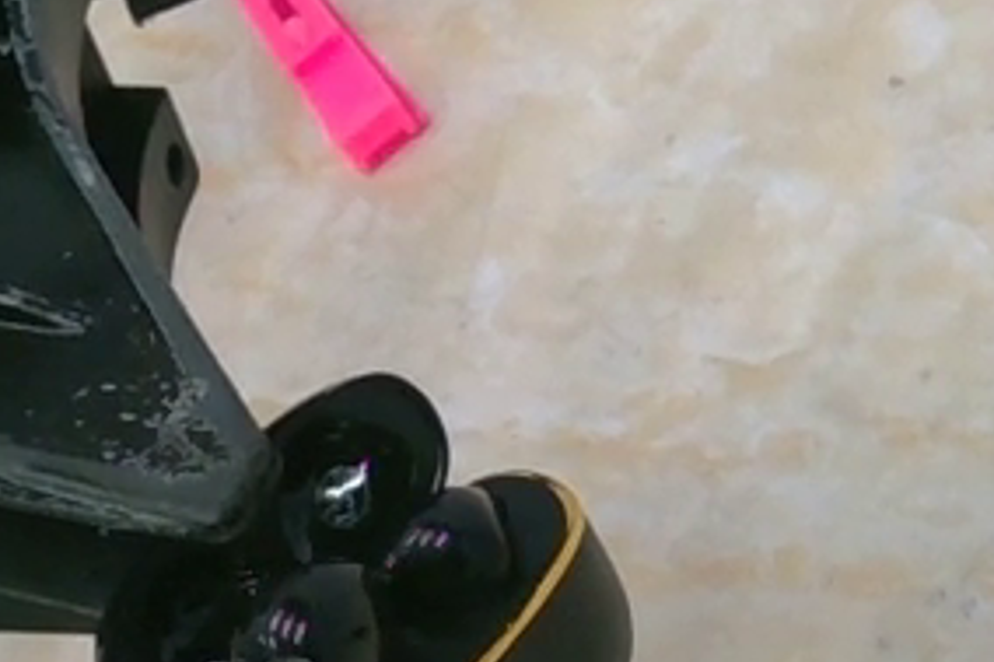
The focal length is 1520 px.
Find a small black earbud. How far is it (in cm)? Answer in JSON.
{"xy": [327, 583], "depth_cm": 17.0}
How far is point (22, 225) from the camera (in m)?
0.200
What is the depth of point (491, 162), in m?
0.478
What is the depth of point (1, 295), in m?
0.190
